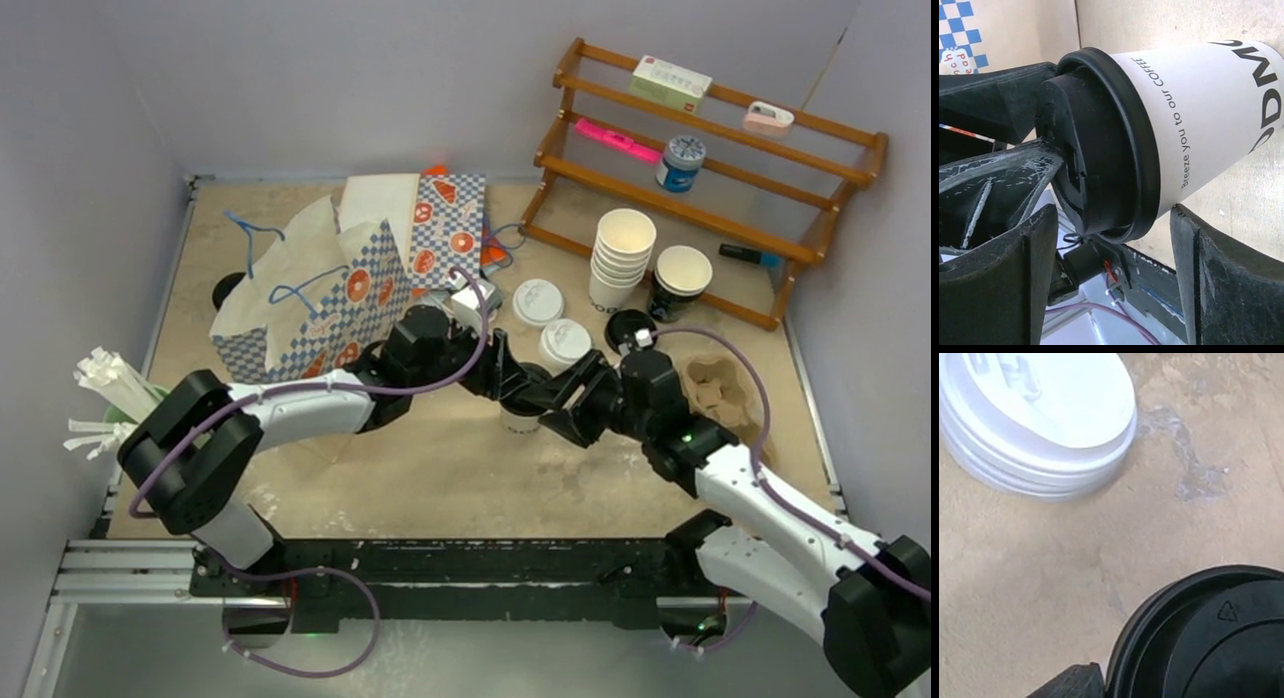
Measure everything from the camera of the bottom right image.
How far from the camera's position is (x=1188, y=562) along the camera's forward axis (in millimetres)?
292

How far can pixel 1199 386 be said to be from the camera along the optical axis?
33.3cm

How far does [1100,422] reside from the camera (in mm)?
272

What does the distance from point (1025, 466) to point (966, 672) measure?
0.085 m

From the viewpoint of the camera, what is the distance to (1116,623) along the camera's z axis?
0.268 meters

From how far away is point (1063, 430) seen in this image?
261 millimetres

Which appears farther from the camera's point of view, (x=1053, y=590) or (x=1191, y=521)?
(x=1191, y=521)

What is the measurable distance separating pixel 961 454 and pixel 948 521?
0.029 meters

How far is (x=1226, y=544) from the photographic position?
30.3cm

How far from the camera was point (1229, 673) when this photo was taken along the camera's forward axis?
14.2 centimetres

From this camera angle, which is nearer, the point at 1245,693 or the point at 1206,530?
the point at 1245,693

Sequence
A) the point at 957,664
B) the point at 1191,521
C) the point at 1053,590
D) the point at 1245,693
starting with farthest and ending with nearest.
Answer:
the point at 1191,521
the point at 1053,590
the point at 957,664
the point at 1245,693

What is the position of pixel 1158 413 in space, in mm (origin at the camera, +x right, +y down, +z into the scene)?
(25, -58, 317)

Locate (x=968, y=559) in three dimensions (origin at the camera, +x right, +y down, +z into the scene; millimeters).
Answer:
(-56, 15, 259)

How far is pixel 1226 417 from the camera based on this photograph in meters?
0.332

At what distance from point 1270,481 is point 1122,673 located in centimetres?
21.0

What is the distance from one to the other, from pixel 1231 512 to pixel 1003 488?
0.379ft

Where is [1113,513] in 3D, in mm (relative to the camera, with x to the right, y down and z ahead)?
(2, -5, 288)

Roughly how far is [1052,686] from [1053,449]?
0.475ft

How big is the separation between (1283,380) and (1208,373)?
0.053 m

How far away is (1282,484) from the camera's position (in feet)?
1.081

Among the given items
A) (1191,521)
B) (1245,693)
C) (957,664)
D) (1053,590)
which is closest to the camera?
(1245,693)

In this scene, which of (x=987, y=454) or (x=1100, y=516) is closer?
(x=987, y=454)
